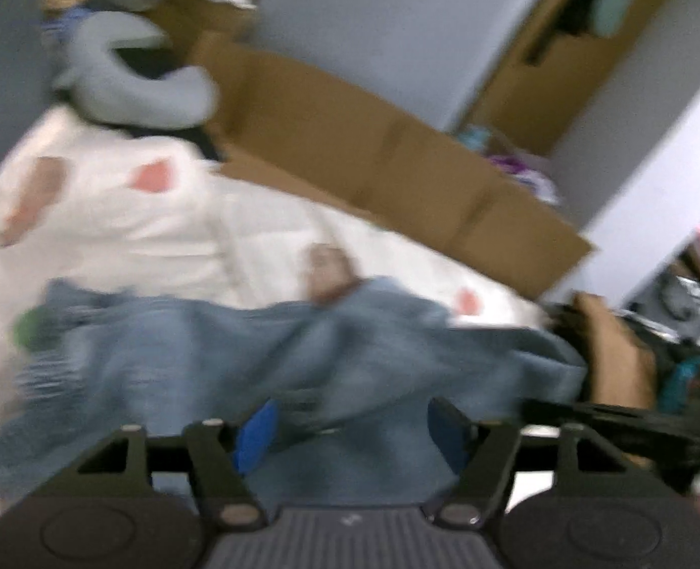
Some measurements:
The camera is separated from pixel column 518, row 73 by 74.0 centimetres.
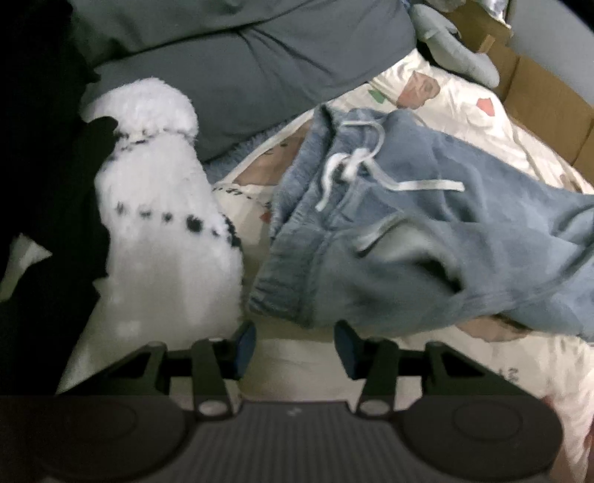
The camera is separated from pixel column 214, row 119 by 36.0 centimetres.
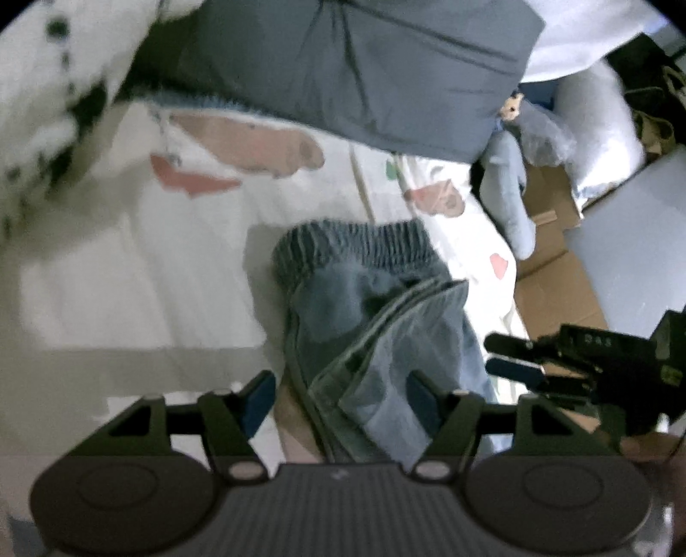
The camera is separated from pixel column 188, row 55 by 23.5 centimetres.
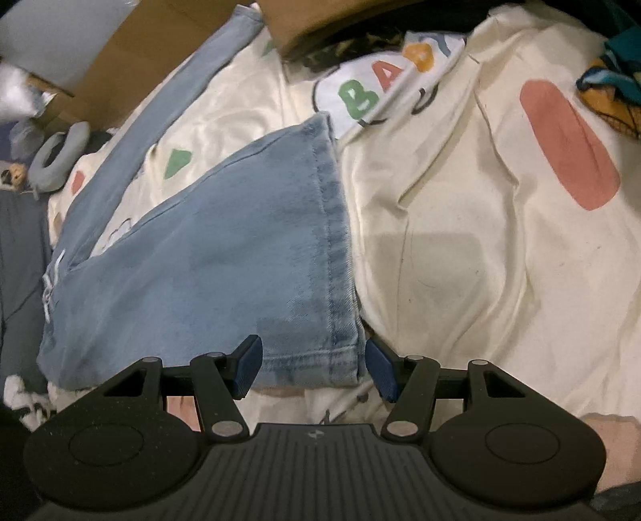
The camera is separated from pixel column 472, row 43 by 16.2 centimetres.
